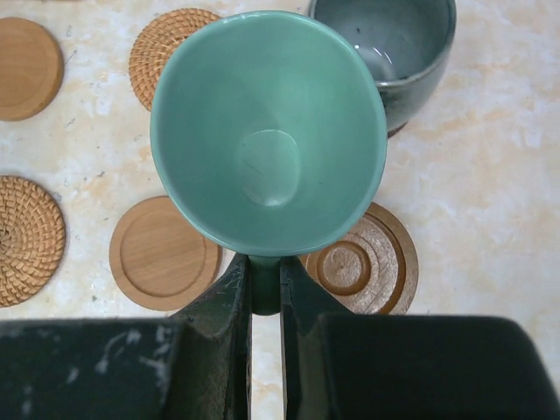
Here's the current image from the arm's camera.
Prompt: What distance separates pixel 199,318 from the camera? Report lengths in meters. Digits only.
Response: 0.079

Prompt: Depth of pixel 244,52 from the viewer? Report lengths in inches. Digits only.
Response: 5.6

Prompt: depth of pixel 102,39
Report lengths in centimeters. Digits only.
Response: 29.4

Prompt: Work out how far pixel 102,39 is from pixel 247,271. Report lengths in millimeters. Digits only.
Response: 283

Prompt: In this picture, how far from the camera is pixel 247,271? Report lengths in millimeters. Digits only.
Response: 120

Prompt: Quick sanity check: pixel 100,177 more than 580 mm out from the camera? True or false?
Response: false

